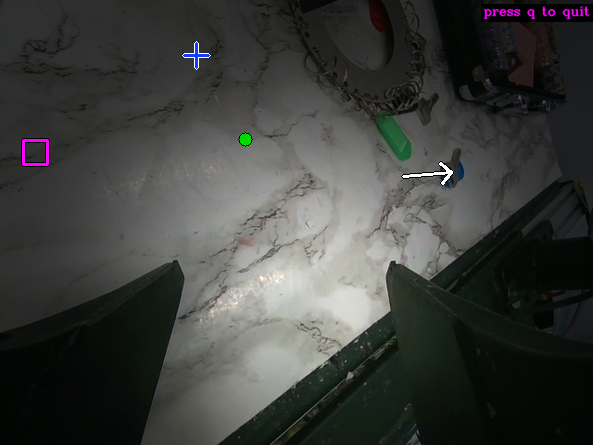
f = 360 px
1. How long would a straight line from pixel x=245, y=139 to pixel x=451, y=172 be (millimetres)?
about 234 mm
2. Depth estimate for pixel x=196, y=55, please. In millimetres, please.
about 204 mm
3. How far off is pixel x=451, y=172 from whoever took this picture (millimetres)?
about 360 mm
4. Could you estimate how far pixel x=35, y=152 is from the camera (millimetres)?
about 150 mm
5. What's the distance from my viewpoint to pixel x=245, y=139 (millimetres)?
about 216 mm
